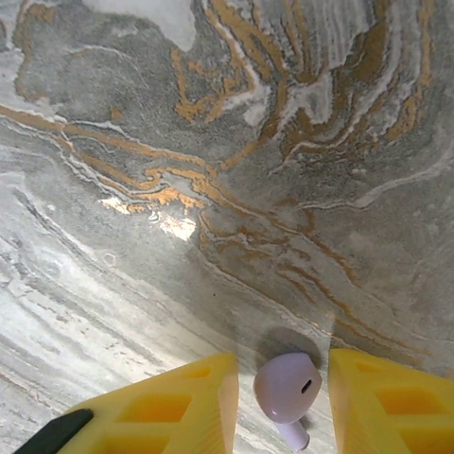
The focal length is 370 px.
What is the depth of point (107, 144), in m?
0.08
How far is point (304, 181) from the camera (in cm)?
7.5
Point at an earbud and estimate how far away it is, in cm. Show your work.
Position in the image: (288, 382)
Edges: (269, 417), (321, 382)
Apparent size = sqrt((321 - 269)^2 + (417 - 382)^2) = 63 px
Physical size: about 1.5 cm
Depth = focal length * physical size / apparent size = 370 * 1.5 / 63 = 8.8 cm
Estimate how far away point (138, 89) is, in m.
0.07
